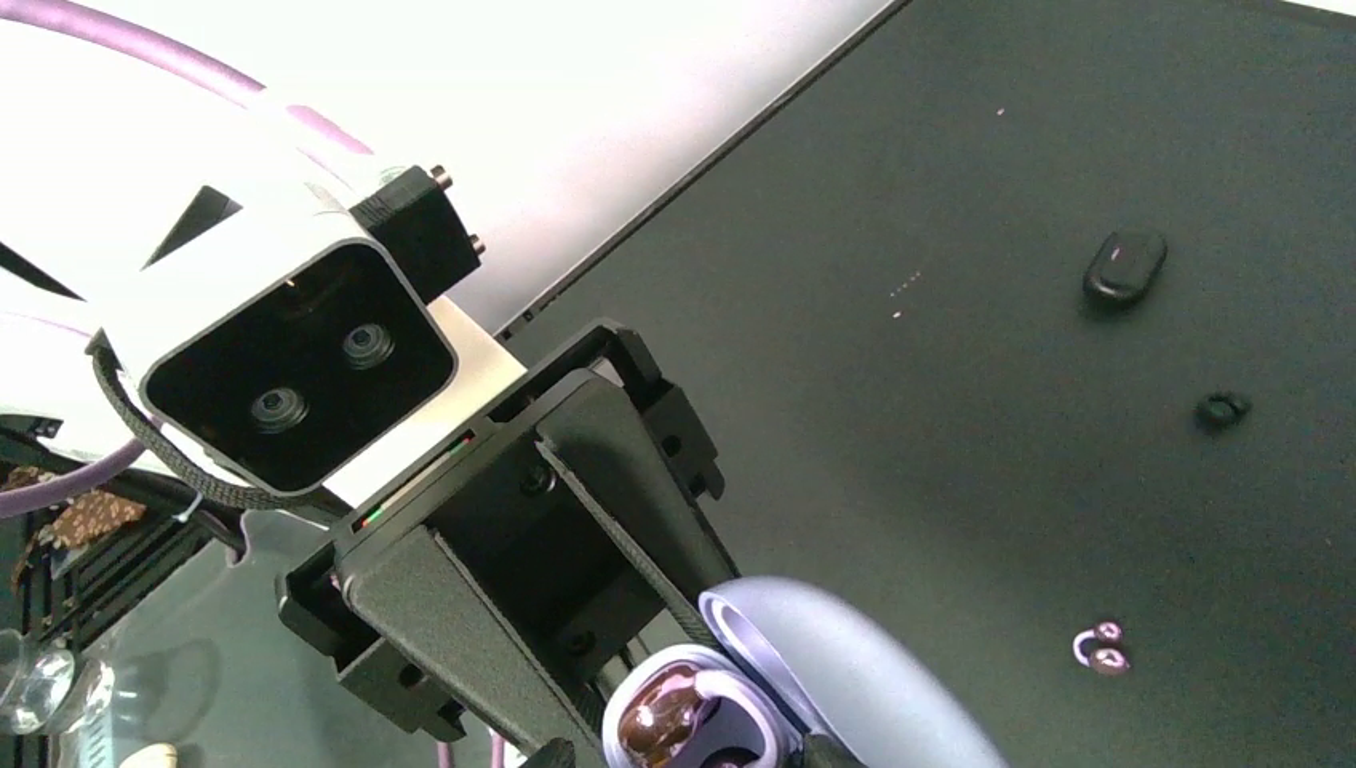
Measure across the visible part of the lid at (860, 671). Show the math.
Physical size ≈ 1.8 cm
Edges: (808, 726), (893, 637)
Apparent size = sqrt((893 - 808)^2 + (726 - 637)^2) = 123 px
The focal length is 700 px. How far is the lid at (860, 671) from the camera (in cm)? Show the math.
Distance from the camera = focal length * physical size / apparent size = 700 * 1.8 / 123 = 10.2 cm
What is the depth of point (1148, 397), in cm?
44.6
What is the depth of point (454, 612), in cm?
12.8
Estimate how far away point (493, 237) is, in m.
0.699
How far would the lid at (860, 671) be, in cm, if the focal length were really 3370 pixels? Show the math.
Distance from the camera = focal length * physical size / apparent size = 3370 * 1.8 / 123 = 49.3 cm
